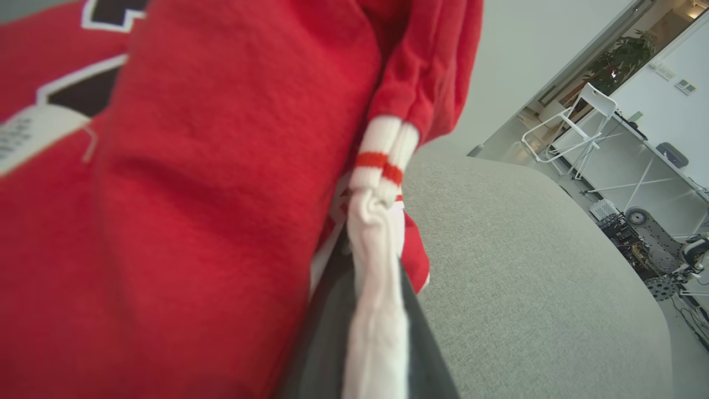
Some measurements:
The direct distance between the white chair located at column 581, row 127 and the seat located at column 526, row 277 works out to 346 centimeters.
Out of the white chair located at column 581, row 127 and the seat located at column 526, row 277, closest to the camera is the seat.
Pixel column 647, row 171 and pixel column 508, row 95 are 312 centimeters apart.
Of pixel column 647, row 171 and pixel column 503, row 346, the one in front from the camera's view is pixel column 503, row 346.
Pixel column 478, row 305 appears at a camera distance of 23 centimeters.
